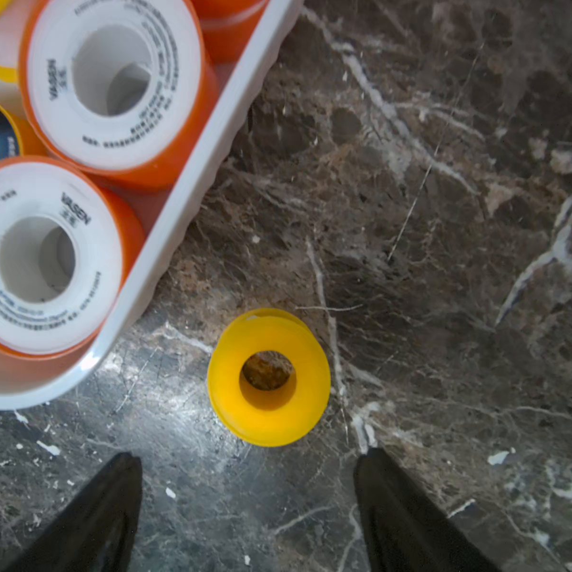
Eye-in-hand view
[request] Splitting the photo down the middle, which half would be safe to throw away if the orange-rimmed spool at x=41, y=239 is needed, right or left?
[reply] right
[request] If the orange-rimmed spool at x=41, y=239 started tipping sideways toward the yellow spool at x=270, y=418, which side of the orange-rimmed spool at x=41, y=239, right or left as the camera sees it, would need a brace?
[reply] right
